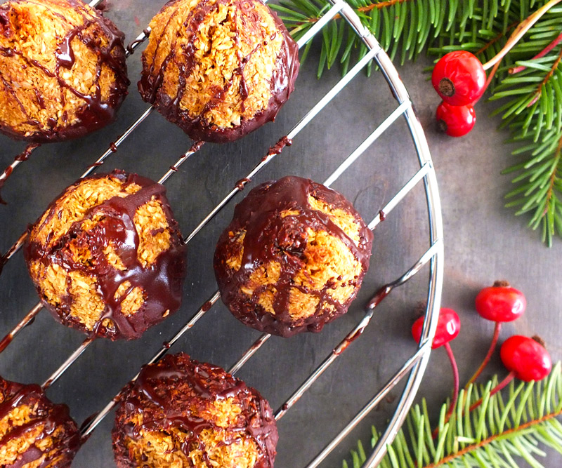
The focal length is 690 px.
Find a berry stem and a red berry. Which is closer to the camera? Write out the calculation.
Berry stem: pixel (454, 386), depth ≈ 22.5 cm
Red berry: pixel (459, 78), depth ≈ 20.4 cm
Depths: 20.4 < 22.5
Closer to the camera: red berry
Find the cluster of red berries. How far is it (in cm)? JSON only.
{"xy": [511, 350], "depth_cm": 22.6}
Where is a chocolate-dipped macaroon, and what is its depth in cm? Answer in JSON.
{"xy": [109, 256], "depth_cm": 17.8}
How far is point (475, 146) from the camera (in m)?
0.23
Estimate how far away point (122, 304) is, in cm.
18.4
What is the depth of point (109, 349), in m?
0.22
